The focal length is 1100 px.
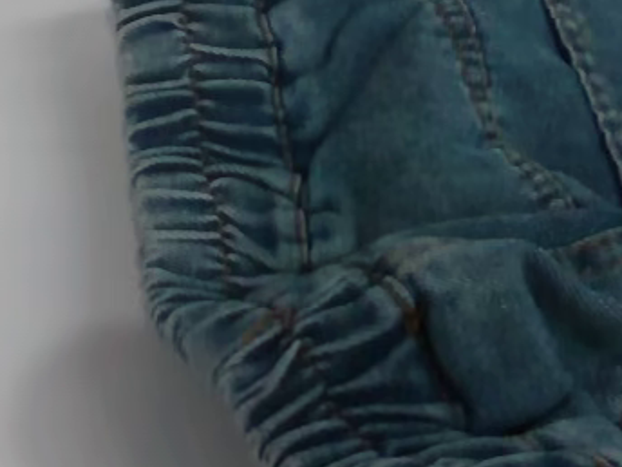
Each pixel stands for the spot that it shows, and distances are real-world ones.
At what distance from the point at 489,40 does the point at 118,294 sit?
0.12 m

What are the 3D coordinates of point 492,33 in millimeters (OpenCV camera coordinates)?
(51, -56, 306)

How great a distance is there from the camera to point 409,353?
0.804ft

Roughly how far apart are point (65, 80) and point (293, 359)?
0.11 metres

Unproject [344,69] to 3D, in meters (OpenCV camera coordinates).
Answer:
(0.009, -0.044, 0.293)

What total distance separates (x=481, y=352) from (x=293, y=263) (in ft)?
0.17

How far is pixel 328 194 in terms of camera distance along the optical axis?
0.906 feet

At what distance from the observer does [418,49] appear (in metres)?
0.29

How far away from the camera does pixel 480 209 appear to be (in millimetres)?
274

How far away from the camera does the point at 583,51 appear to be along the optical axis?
314mm

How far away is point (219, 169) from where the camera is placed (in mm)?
277

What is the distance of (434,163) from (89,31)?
4.20 inches

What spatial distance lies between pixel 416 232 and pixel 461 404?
0.149ft

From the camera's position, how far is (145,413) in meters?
0.26

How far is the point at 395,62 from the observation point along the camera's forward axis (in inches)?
11.54

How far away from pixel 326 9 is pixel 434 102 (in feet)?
0.14

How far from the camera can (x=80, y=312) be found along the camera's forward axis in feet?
0.88

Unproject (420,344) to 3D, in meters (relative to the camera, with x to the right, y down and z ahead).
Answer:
(0.024, 0.025, 0.246)
